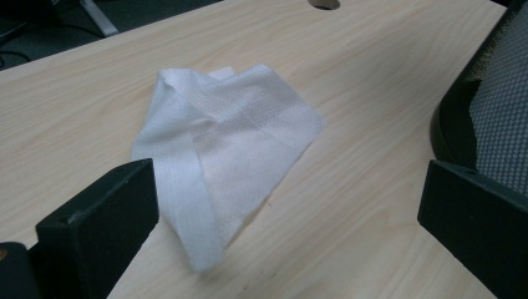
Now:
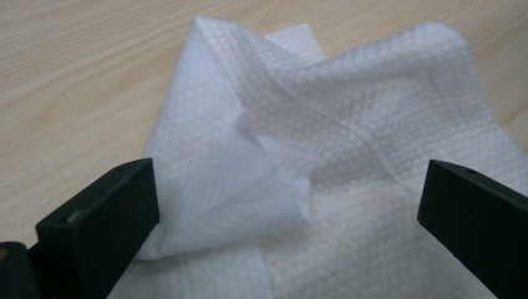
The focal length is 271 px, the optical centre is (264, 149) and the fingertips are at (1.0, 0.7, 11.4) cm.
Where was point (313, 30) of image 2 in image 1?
[232, 69]
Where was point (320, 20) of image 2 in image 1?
[235, 63]
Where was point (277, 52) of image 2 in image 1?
[207, 79]
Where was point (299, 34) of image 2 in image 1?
[225, 71]
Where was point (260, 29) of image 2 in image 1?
[204, 69]
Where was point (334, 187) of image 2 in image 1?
[229, 132]
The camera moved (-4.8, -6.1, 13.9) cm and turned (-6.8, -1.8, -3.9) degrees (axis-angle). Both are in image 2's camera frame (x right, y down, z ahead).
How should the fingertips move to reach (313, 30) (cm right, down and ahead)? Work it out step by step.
Same point in image 1: (232, 69)
Lens distortion: small
Corrected for the turn = (232, 69) rotated by (6.8, 1.8, 3.9) degrees = (246, 31)
Shift in x = 246 − 313 = -67 px
Pixels from centre = 246 − 264 = -18 px
Depth = (focal length × move right − pixels from centre × move ahead) ÷ shift = (271 × (-4.8) − (-18) × 13.9) ÷ (-67) = (-1300.8 − (-250.2)) ÷ (-67) = -1050.6 ÷ (-67) = 15.7 cm
Right of the camera = (x − centre x) × depth ÷ focal length = (313 − 264) × 15.7 ÷ 271 = 2.8 cm
Down from the camera = (y − centre y) × depth ÷ focal length = (30 − 149) × 15.7 ÷ 271 = -6.9 cm
Offset = (right, down, depth) − fingertips = (2.8, -6.9, 15.7) − (1.0, 0.7, 11.4) = (1.8, -7.6, 4.3) cm
Would closing now pinch that exact spot? no
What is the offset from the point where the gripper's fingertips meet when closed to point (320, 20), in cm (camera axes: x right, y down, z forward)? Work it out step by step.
Same point in image 1: (235, 63)
Lens distortion: small
Corrected for the turn = (235, 63) rotated by (6.8, 1.8, 3.9) degrees = (250, 25)
Shift in x = 250 − 320 = -70 px
Pixels from centre = 250 − 264 = -14 px
Depth = (focal length × move right − pixels from centre × move ahead) ÷ shift = (271 × (-4.8) − (-14) × 13.9) ÷ (-70) = (-1300.8 − (-194.6)) ÷ (-70) = -1106.2 ÷ (-70) = 15.8 cm
Right of the camera = (x − centre x) × depth ÷ focal length = (320 − 264) × 15.8 ÷ 271 = 3.3 cm
Down from the camera = (y − centre y) × depth ÷ focal length = (20 − 149) × 15.8 ÷ 271 = -7.5 cm
Offset = (right, down, depth) − fingertips = (3.3, -7.5, 15.8) − (1.0, 0.7, 11.4) = (2.3, -8.2, 4.4) cm
Would closing now pinch that exact spot? no
